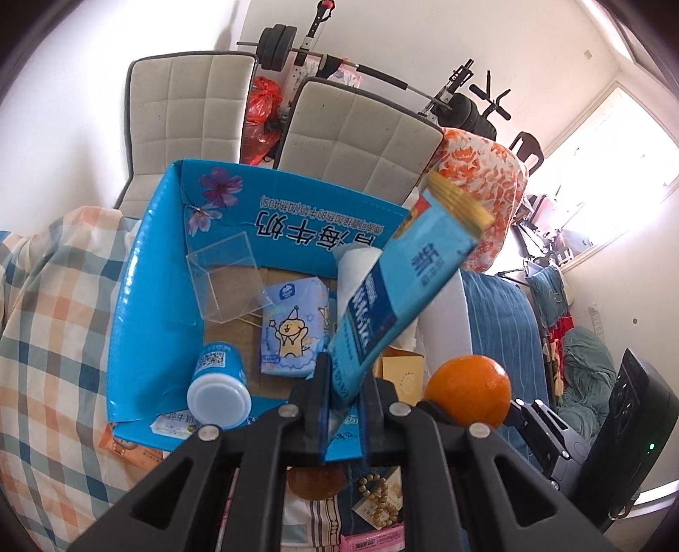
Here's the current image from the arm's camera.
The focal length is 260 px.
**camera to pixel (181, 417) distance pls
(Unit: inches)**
7.5 in from the camera.

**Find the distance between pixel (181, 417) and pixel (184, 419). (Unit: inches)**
Close to 0.2 in.

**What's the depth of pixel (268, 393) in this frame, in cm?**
29.5 cm or so.

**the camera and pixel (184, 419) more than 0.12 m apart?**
Yes.

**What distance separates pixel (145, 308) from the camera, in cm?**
It's about 19.2 cm away.

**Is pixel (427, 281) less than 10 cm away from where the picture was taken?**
Yes.

